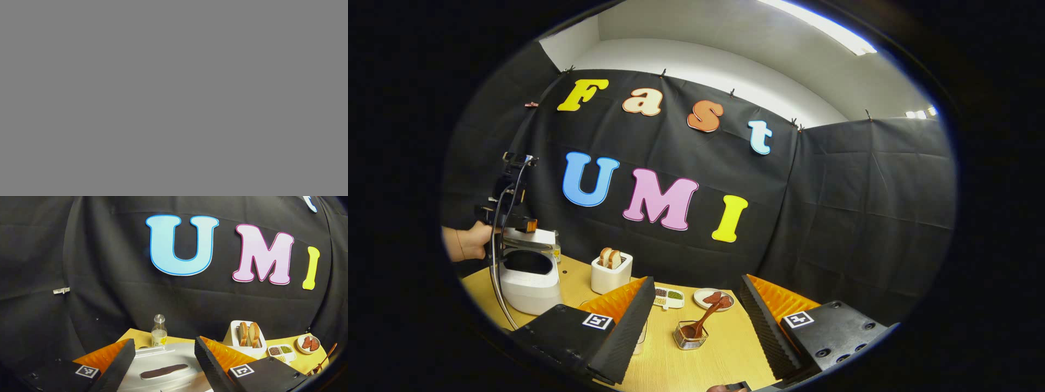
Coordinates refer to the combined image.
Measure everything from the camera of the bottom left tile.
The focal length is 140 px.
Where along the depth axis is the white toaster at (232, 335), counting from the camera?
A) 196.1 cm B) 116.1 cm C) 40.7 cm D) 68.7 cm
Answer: C
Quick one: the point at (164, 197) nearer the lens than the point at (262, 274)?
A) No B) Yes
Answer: B
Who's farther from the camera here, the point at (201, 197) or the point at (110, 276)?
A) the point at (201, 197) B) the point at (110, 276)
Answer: B
